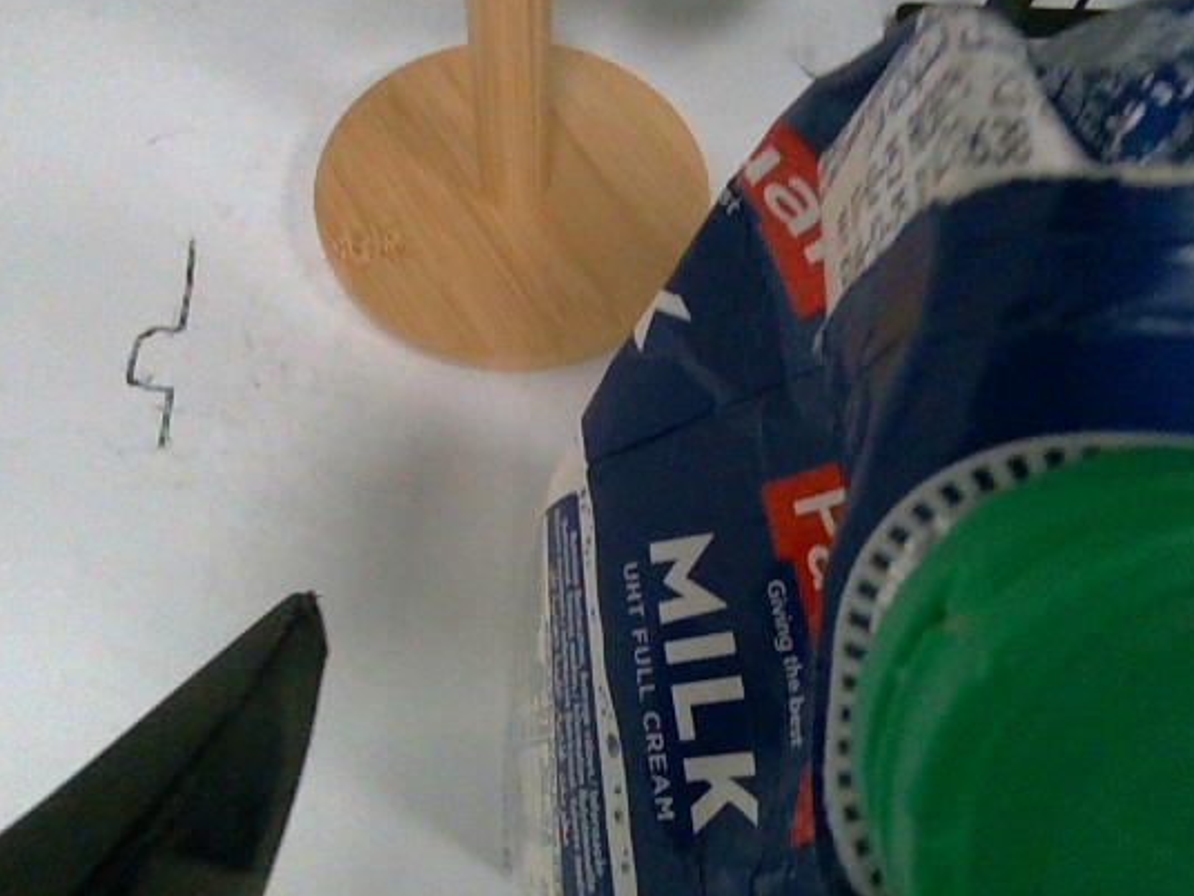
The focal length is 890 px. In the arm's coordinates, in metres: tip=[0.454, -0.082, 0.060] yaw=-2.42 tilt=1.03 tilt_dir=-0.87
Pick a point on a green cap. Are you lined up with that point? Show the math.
Green cap: at (1068, 714)
Going straight down, the gripper lands at: (614, 663)
Error right in the image: about 0.009 m
Error up in the image: about -0.024 m
Image right, in the arm's axes = (cos(yaw), sin(yaw)) = (cos(-2.42), sin(-2.42)) = (-0.751, -0.661)
Image up, in the arm's axes = (-sin(yaw), cos(yaw)) = (0.661, -0.751)
Move = error right * image right + error up * image up = 0.009 * (-0.751, -0.661) + (-0.024) * (0.661, -0.751) = (-0.023, 0.012) m
Goal = tip + move = (0.454, -0.082) + (-0.023, 0.012) = (0.431, -0.070) m
Distance to move = sqrt((-0.023)^2 + 0.012^2) = 0.026 m
Lined up (within 0.02 m)? 0.026 >= 0.02, so no
